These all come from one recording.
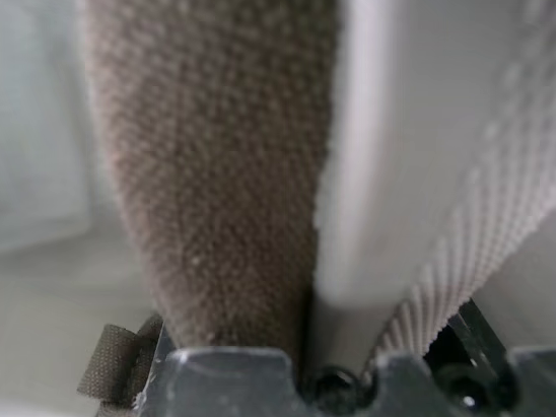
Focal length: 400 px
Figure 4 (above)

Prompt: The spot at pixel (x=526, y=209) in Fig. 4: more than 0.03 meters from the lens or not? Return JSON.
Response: {"answer": true}

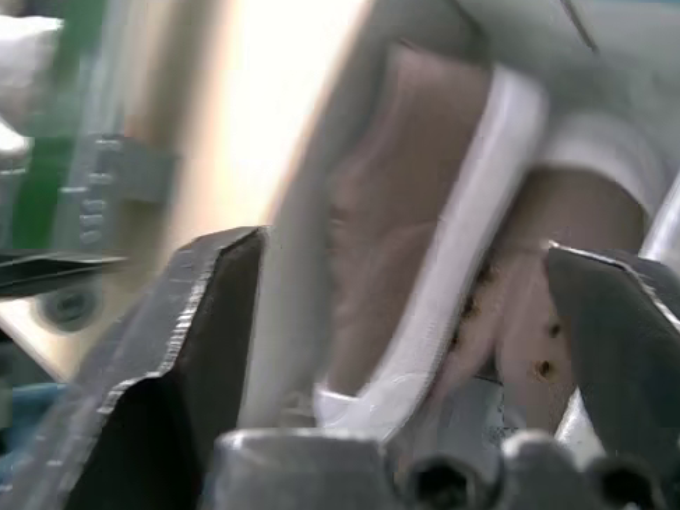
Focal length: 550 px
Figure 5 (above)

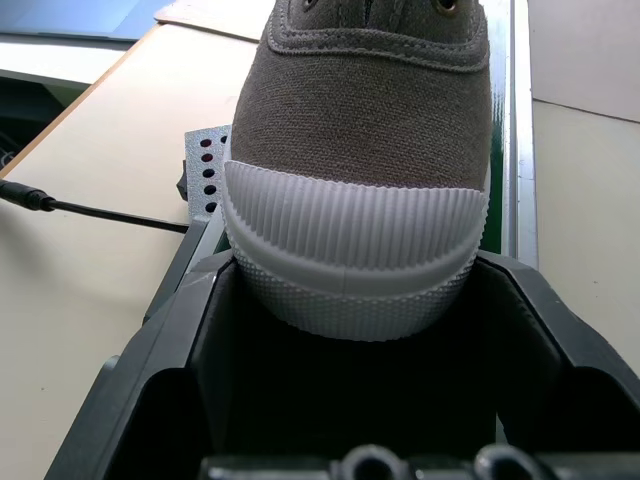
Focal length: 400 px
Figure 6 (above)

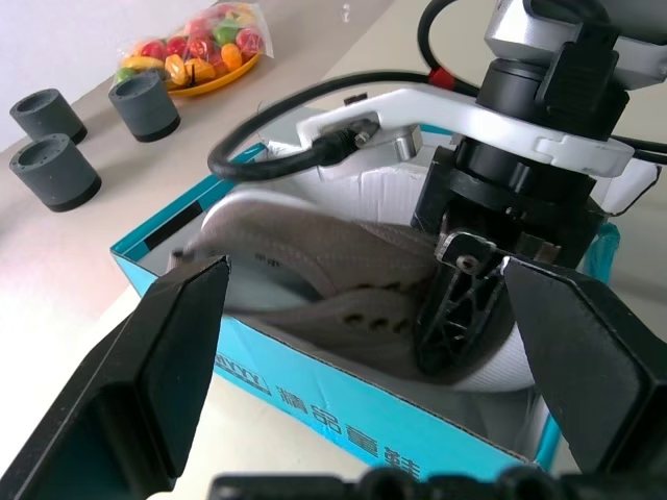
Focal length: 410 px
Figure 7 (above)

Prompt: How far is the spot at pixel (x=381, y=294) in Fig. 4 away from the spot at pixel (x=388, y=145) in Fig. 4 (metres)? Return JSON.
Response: {"answer_m": 0.026}

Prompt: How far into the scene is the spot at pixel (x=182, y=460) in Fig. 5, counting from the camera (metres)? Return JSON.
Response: {"answer_m": 0.067}

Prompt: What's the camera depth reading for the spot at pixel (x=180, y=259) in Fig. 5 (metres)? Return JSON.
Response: {"answer_m": 0.077}

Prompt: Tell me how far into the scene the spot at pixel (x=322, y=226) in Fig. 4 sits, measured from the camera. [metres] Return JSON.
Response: {"answer_m": 0.062}

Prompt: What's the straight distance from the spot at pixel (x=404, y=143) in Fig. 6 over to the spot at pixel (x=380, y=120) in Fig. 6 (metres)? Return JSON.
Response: {"answer_m": 0.006}

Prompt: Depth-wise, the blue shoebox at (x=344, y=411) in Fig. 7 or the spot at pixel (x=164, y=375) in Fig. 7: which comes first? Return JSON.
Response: {"answer": "spot at pixel (x=164, y=375) in Fig. 7"}

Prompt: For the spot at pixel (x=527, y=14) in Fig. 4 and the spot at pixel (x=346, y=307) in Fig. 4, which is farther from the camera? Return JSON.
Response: {"answer": "spot at pixel (x=346, y=307) in Fig. 4"}

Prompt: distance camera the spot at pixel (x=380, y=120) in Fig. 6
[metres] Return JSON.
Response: {"answer_m": 0.074}

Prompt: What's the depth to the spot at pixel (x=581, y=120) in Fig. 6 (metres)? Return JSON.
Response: {"answer_m": 0.218}

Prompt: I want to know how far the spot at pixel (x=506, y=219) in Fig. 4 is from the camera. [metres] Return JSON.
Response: {"answer_m": 0.061}

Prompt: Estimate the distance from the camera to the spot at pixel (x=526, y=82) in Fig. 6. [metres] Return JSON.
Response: {"answer_m": 0.139}

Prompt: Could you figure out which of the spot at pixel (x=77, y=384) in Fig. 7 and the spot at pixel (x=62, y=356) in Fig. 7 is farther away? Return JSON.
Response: {"answer": "spot at pixel (x=62, y=356) in Fig. 7"}

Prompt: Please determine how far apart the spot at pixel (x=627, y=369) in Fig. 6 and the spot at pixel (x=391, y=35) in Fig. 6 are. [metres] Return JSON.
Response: {"answer_m": 0.069}

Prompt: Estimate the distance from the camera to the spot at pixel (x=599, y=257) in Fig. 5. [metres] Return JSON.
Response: {"answer_m": 0.083}

